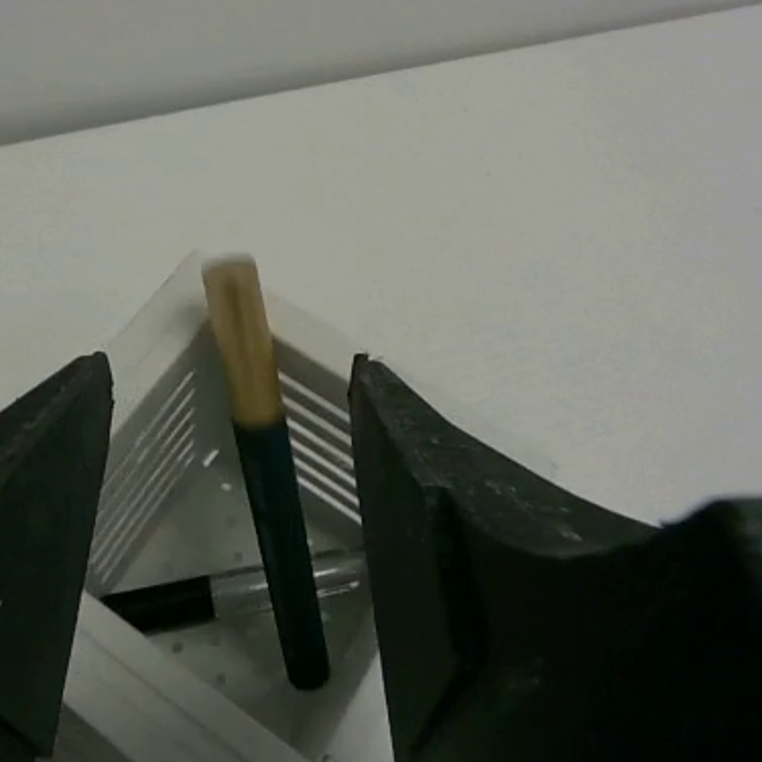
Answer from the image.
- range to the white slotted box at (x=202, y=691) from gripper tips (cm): 6.4
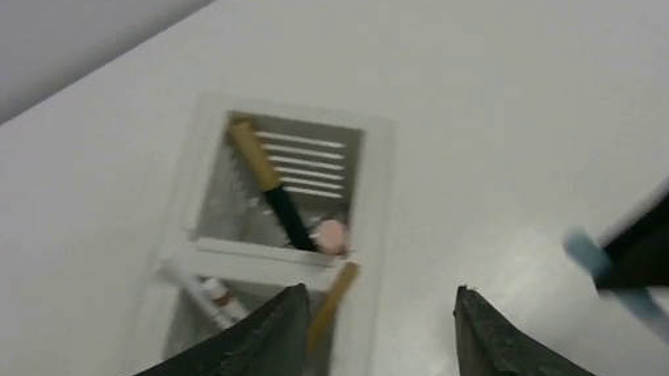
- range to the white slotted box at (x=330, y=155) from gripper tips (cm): 17.2
